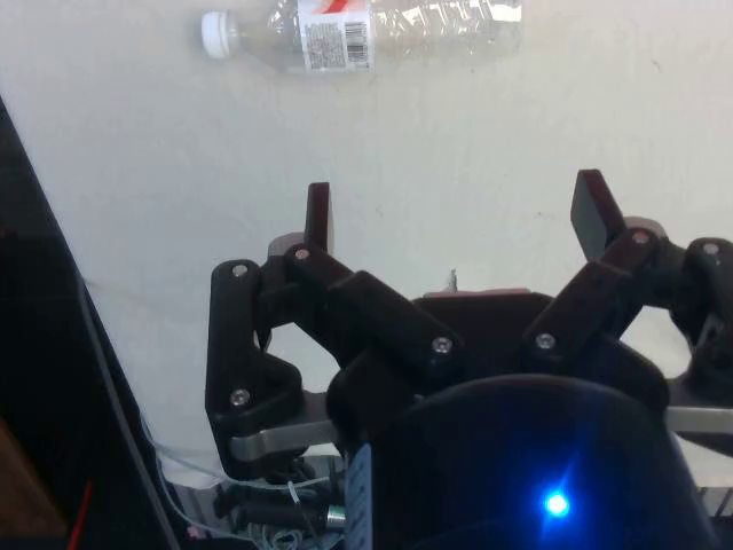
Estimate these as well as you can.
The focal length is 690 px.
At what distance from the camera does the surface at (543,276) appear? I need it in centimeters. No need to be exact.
around 72 cm
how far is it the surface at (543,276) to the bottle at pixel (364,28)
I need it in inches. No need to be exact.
around 14 in
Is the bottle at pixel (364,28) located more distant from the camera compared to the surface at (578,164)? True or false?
false
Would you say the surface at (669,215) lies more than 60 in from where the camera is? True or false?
false
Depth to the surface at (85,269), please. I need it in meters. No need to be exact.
around 0.70 m
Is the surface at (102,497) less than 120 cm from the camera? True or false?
false
